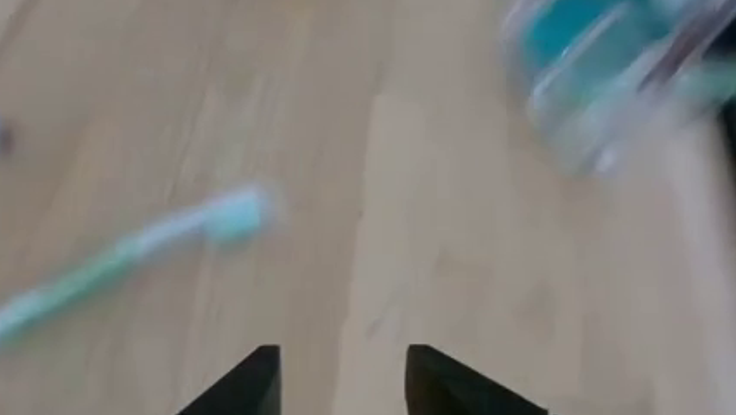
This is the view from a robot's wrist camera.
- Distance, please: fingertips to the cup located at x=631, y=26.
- 348 mm.
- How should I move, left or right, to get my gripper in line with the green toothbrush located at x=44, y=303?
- Left.
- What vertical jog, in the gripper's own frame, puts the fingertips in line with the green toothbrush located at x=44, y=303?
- 33 mm down.
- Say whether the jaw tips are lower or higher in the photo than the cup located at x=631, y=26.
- Lower.
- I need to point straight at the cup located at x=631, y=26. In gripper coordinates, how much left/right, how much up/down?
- 199 mm right, 77 mm up.
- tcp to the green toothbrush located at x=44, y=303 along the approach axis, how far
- 103 mm.
